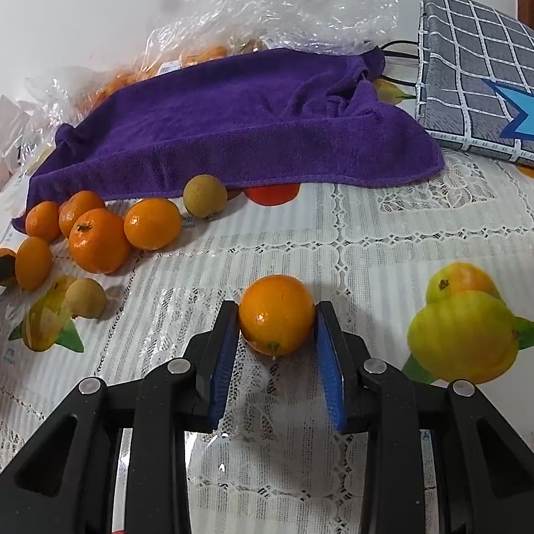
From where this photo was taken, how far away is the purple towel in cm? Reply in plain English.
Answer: Close to 29.8cm.
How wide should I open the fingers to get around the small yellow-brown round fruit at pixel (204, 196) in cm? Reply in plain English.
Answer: Approximately 2.7cm.
